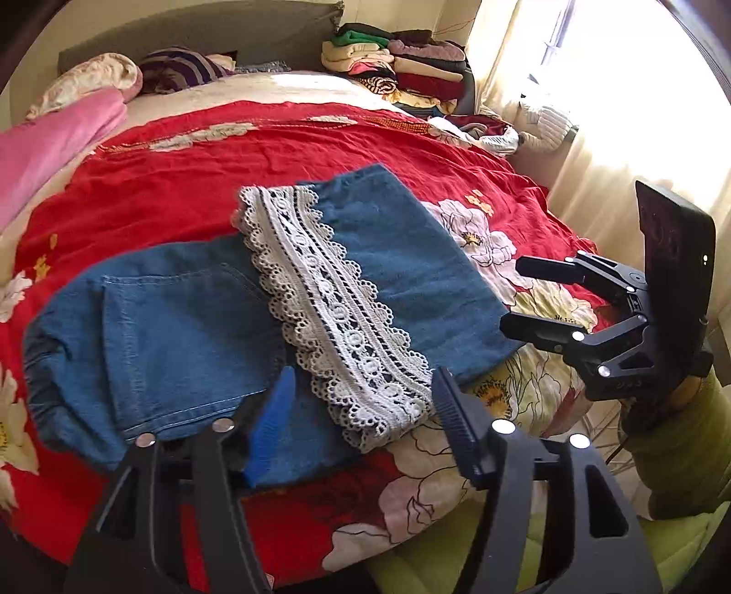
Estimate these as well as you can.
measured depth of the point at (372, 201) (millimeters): 250
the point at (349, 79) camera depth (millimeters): 1315
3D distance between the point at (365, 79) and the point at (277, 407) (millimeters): 1805
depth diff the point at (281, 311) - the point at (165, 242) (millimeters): -31
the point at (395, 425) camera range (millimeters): 132
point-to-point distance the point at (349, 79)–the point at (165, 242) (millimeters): 1707
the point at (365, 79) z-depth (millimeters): 1286
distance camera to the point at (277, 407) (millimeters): 91
